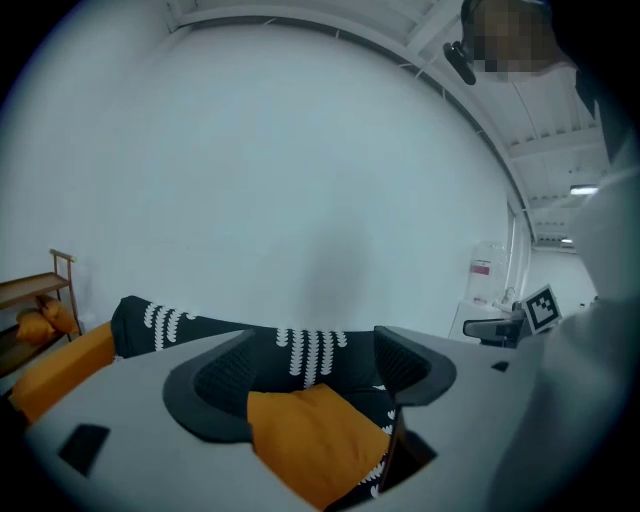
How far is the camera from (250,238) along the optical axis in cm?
52.2

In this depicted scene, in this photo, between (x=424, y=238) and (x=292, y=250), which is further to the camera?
(x=424, y=238)

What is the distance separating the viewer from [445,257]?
2.487 feet

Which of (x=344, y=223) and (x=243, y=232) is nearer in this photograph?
(x=243, y=232)

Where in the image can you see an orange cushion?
(315, 440)

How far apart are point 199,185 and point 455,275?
4.868 feet

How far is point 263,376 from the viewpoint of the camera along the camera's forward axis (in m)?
0.48

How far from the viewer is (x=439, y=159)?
2.320ft

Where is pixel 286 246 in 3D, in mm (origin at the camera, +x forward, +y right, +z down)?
(553, -114, -45)

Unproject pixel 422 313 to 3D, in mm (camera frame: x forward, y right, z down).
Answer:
(747, 619, 324)

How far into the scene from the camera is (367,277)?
640 millimetres

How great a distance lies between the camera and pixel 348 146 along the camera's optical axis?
0.57 m

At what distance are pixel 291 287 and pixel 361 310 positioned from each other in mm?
335

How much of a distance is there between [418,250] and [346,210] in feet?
1.48

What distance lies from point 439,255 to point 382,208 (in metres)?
0.49

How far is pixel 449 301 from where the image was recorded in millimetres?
805

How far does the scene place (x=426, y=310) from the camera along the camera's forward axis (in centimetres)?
75.3

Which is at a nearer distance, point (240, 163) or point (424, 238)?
point (240, 163)
